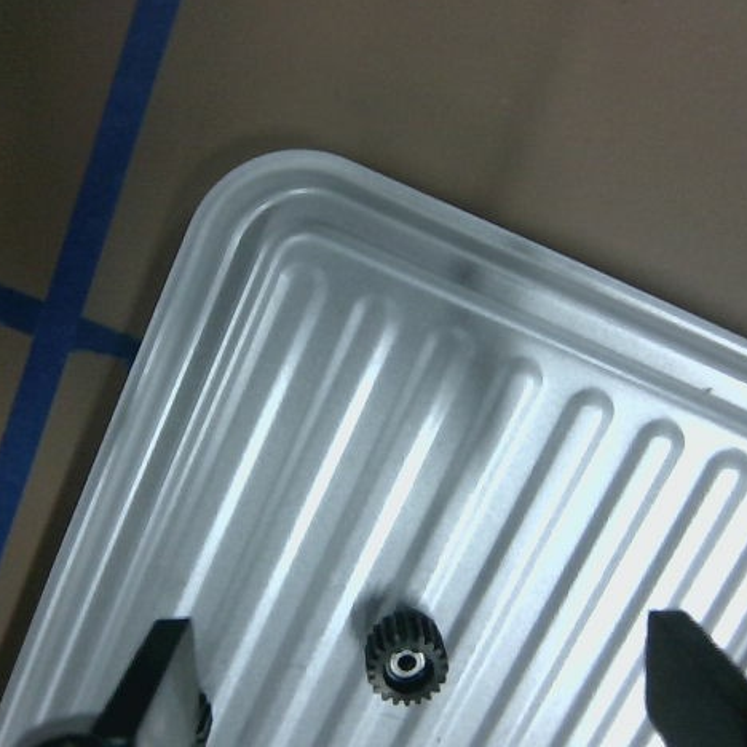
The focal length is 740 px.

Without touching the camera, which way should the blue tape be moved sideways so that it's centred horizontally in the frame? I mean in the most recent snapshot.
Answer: Right
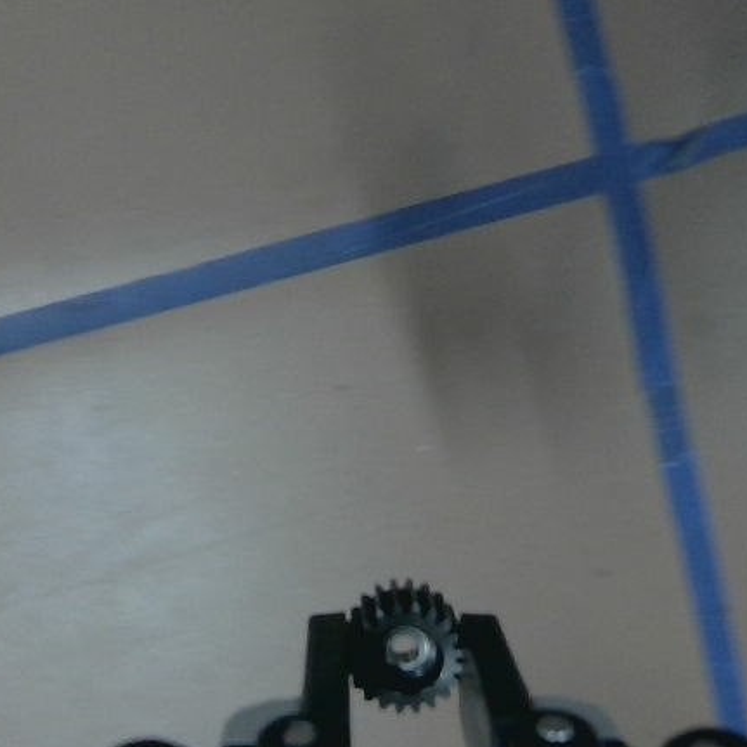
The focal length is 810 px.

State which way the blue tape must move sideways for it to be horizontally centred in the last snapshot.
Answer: Left
